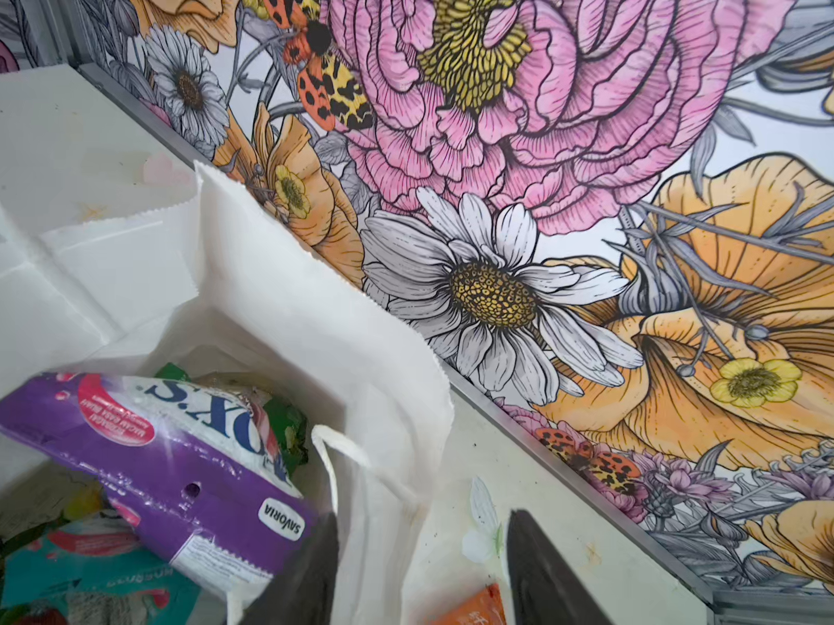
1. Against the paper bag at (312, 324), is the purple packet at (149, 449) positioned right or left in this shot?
Left.
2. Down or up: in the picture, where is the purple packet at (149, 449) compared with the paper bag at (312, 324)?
Down.
